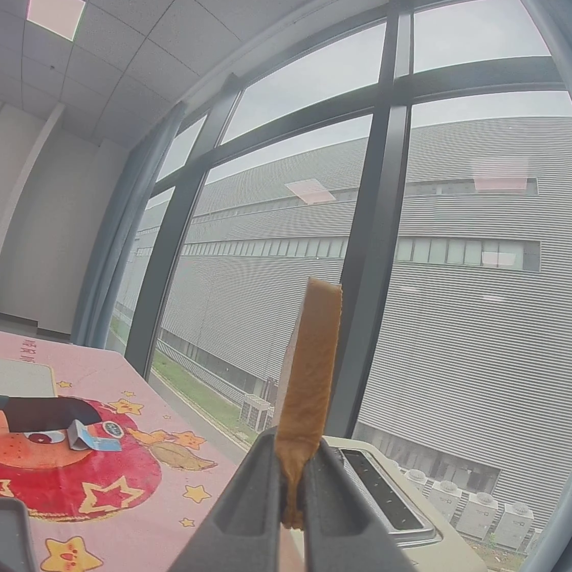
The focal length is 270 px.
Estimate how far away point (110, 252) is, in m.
1.977
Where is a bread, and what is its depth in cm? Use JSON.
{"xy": [308, 386], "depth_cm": 7.4}
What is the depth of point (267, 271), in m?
1.106
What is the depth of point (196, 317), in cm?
137.6
